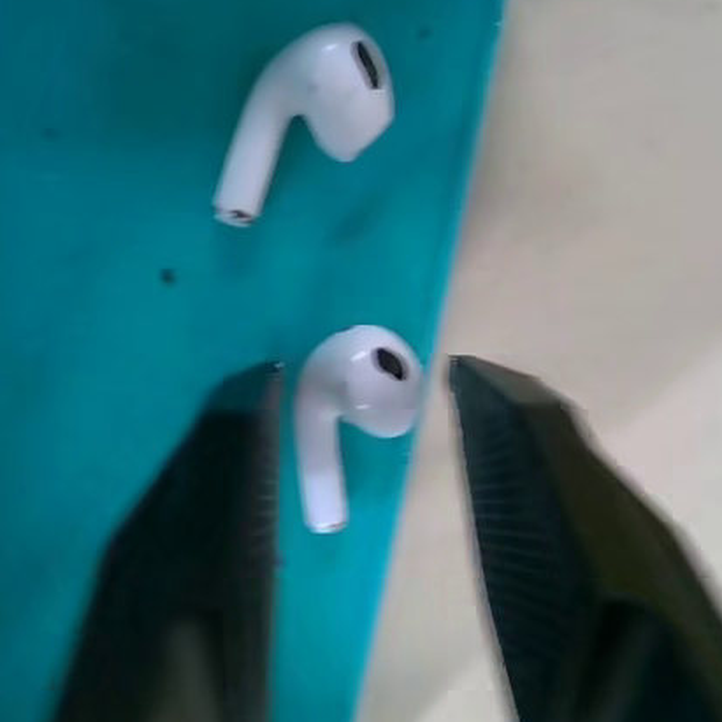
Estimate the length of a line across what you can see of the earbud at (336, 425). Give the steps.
Physical span ≈ 2.9 cm
Edge pixels: (299, 480), (398, 337)
Apparent span = √((398 - 299)² + (480 - 337)²) = 174 px
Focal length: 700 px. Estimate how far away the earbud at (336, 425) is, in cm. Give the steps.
Depth = focal length × physical span / apparent span = 700 × 2.9 / 174 = 11.7 cm
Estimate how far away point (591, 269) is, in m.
0.133
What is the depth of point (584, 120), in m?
0.128
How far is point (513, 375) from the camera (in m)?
0.092
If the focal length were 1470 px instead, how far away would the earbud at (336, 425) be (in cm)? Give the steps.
Depth = focal length × physical span / apparent span = 1470 × 2.9 / 174 = 24.5 cm
